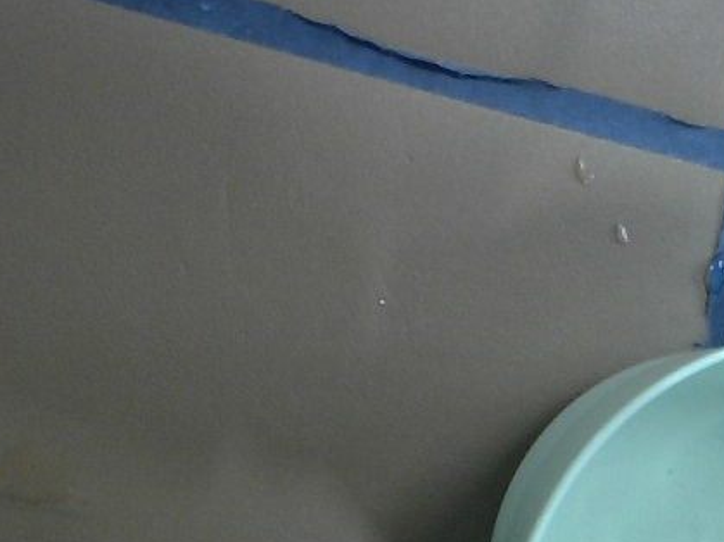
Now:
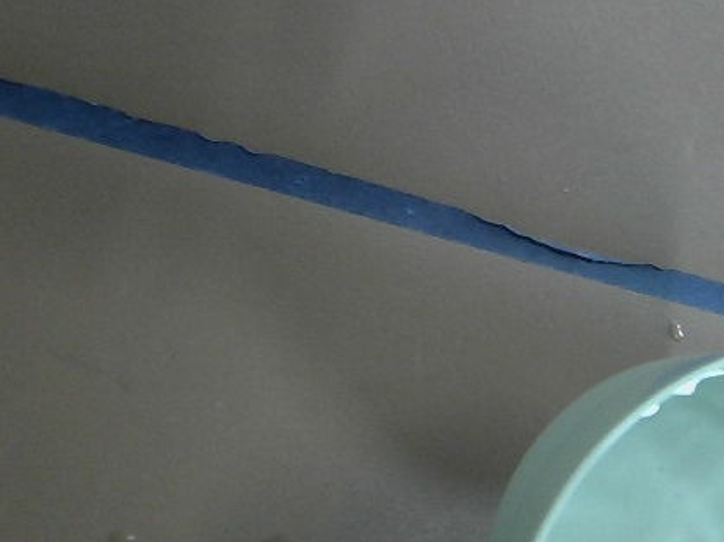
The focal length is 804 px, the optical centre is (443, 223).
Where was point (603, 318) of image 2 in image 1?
[482, 153]
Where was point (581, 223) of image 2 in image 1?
[442, 27]
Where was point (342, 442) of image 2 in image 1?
[125, 312]
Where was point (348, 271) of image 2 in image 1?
[124, 85]
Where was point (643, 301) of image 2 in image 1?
[536, 130]
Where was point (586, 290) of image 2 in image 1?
[455, 115]
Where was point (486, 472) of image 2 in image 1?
[328, 357]
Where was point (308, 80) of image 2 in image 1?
out of view
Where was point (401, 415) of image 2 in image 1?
[205, 277]
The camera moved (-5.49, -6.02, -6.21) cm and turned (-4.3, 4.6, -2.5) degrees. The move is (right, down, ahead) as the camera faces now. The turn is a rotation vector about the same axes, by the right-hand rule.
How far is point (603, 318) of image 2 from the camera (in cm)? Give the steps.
In image 1: (482, 153)
Lens distortion: small
Without the rotation = (482, 153) rotated by (4.3, -4.6, 2.5) degrees = (422, 92)
Shift in y = 92 - 318 = -226 px
Pixels from centre = 92 - 223 = -131 px
Depth = (focal length · move down - pixels from centre · move ahead) / shift = (804 · (-6.02) - (-131) · (-6.21)) / (-226) = (-4840.08 - 813.51) / (-226) = -5653.59 / (-226) = 25.0 cm
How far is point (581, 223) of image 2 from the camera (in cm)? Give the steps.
In image 1: (442, 27)
Lens distortion: small
Without the rotation = (442, 27) rotated by (4.3, -4.6, 2.5) degrees = (387, -40)
Shift in y = -40 - 223 = -263 px
Pixels from centre = -40 - 223 = -263 px
Depth = (focal length · move down - pixels from centre · move ahead) / shift = (804 · (-6.02) - (-263) · (-6.21)) / (-263) = (-4840.08 - 1633.23) / (-263) = -6473.31 / (-263) = 24.6 cm
